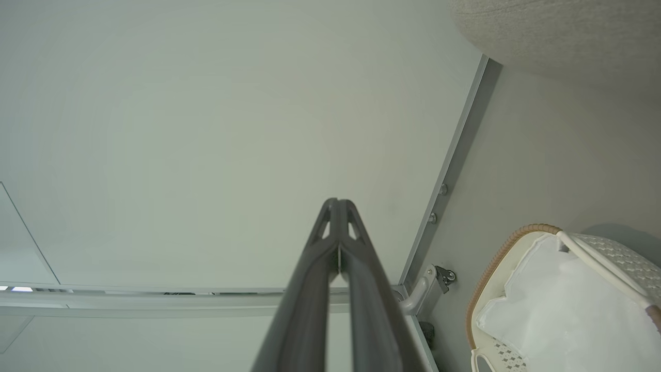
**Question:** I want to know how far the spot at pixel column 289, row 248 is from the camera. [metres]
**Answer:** 0.799 m

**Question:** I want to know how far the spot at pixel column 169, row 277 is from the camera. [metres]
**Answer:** 0.804 m

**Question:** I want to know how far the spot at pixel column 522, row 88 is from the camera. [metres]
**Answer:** 0.546 m

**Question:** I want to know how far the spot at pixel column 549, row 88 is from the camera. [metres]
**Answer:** 0.485 m

